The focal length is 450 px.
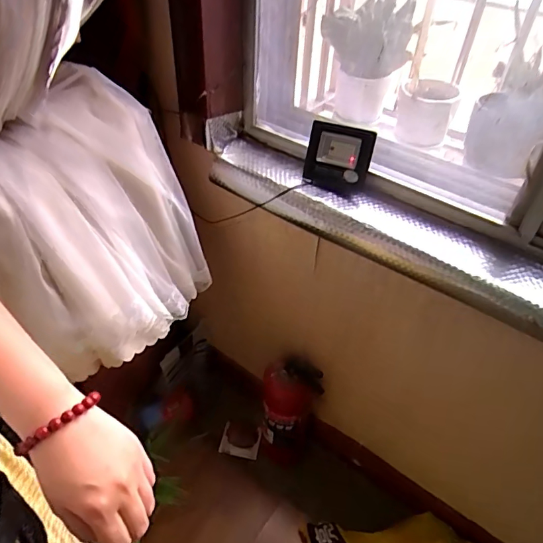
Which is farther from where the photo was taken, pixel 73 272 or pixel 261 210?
pixel 261 210

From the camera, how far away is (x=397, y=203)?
848 millimetres

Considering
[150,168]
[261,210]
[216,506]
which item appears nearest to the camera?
[150,168]

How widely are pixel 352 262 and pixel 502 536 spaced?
81.5 cm

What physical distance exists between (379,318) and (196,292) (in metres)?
0.399

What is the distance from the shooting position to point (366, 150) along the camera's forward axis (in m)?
0.822

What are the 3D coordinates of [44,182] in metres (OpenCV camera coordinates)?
(-0.350, -0.137, 0.693)

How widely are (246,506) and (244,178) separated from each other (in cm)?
92.2

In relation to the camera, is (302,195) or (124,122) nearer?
(124,122)

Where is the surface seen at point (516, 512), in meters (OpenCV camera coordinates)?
(0.575, 0.567, 1.060)

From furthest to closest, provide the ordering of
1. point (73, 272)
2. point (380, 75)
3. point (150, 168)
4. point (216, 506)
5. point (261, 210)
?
point (216, 506), point (380, 75), point (261, 210), point (150, 168), point (73, 272)

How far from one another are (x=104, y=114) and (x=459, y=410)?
96.7 centimetres

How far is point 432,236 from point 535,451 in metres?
0.543

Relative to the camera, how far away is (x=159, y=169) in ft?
2.733

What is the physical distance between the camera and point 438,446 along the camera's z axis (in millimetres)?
1124

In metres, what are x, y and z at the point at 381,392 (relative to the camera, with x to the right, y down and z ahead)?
(0.276, 0.303, 1.131)

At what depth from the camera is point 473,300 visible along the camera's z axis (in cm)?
74.6

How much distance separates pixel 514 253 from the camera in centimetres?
77.3

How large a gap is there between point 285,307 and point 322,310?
0.347 ft

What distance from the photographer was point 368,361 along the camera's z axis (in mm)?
1098

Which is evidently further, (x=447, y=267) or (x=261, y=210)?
(x=261, y=210)

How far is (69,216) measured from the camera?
2.355ft

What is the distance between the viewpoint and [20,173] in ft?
2.214
